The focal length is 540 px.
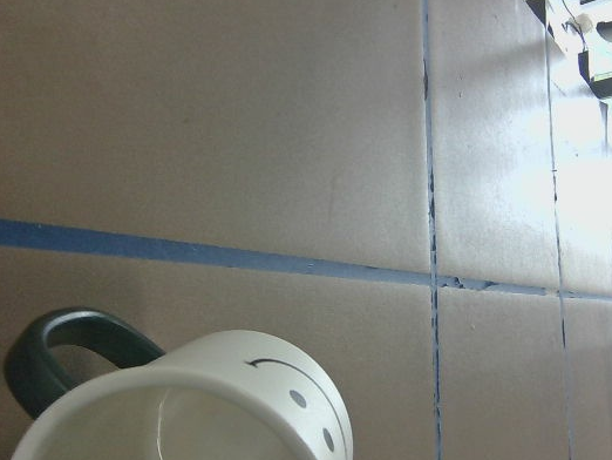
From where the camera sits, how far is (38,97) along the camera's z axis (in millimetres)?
214

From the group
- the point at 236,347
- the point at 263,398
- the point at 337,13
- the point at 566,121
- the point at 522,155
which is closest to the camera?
the point at 263,398

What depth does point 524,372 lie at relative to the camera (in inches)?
24.44

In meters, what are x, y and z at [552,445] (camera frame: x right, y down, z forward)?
(0.307, 0.268, 0.681)

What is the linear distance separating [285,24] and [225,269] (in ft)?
0.530

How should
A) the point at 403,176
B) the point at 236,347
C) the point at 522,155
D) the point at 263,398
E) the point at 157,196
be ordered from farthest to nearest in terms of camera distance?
the point at 522,155 > the point at 403,176 > the point at 157,196 > the point at 236,347 > the point at 263,398

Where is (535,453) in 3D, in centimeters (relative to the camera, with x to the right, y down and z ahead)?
(26.2, 25.6, 62.5)

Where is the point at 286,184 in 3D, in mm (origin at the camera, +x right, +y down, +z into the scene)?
(-12, -27, 327)

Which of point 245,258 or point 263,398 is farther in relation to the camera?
point 245,258

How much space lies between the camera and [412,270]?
1.432 feet

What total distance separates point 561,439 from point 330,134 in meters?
0.574

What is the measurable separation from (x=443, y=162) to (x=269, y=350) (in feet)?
1.199

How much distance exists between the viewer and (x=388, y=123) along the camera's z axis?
1.407 feet

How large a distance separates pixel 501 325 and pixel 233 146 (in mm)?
402

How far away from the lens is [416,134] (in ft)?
1.524

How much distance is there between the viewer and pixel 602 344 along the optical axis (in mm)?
929

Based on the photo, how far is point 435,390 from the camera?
0.451 meters

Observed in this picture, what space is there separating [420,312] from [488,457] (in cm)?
18.9

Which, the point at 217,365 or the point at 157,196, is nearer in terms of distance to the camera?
the point at 217,365

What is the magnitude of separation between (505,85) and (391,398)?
43.1 cm

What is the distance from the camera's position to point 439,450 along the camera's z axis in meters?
0.449

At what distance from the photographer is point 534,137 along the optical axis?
726mm

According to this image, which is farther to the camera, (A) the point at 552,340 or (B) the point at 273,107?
(A) the point at 552,340
